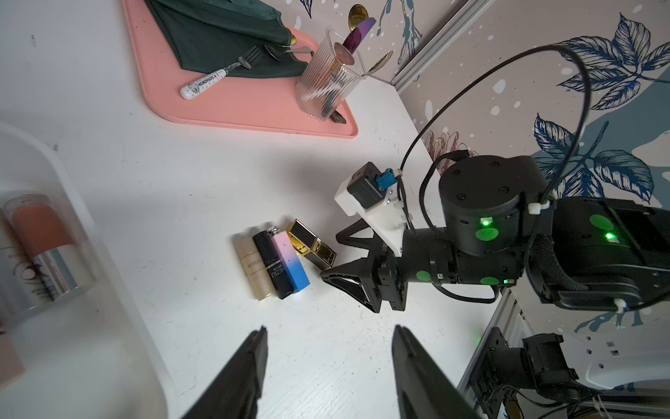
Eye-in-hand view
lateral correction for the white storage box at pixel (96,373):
left
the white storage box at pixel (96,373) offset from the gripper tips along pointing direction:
3.6cm
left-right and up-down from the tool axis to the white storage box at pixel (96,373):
16.6cm to the left, 8.7cm down
